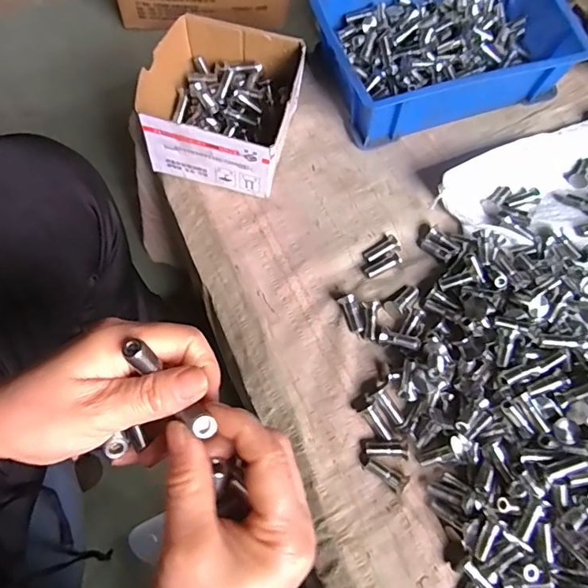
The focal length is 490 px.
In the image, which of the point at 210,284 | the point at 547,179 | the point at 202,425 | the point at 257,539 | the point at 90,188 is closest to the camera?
the point at 257,539

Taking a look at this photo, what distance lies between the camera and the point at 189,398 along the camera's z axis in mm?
235

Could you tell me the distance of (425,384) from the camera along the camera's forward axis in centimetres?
41.8

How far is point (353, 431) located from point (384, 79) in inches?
14.84

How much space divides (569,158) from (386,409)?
367mm

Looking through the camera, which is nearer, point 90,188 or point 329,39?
point 90,188

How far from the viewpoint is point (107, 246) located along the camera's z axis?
425 millimetres

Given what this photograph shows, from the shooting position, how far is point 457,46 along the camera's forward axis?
545 millimetres

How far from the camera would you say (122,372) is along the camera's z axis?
23.8 centimetres

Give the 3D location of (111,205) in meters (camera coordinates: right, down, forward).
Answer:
(-0.162, -0.079, 0.432)

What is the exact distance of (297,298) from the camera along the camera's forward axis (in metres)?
0.472

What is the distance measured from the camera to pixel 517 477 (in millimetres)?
384

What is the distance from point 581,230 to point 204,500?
47.9 cm

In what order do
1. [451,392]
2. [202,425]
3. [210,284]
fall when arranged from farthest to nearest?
[210,284] > [451,392] > [202,425]

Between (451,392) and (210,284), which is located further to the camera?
(210,284)

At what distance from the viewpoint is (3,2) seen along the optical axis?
1068mm

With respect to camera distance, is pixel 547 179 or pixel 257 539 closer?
pixel 257 539

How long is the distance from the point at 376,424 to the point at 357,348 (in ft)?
0.227

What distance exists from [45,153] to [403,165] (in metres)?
0.357

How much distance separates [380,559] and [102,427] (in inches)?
10.37

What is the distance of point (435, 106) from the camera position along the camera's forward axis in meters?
0.522

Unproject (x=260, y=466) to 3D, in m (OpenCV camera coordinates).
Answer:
(-0.015, 0.076, 0.219)

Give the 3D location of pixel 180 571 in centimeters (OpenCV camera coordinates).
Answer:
(-4.7, 11.5, 20.5)
